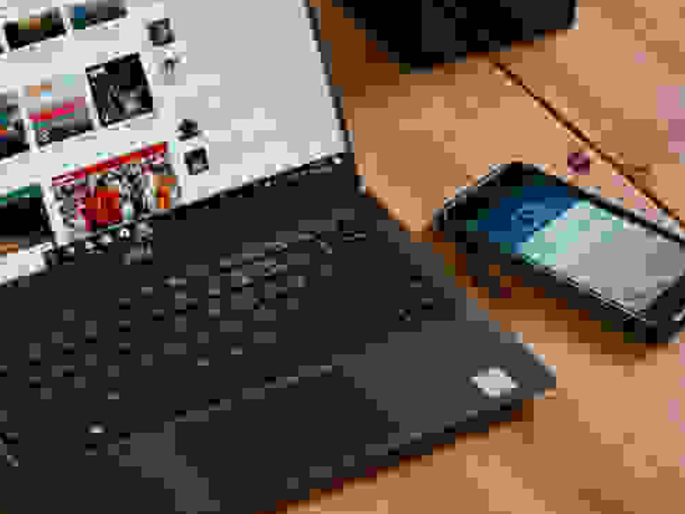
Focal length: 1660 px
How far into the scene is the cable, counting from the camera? 1005 mm
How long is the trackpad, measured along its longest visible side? 125 mm
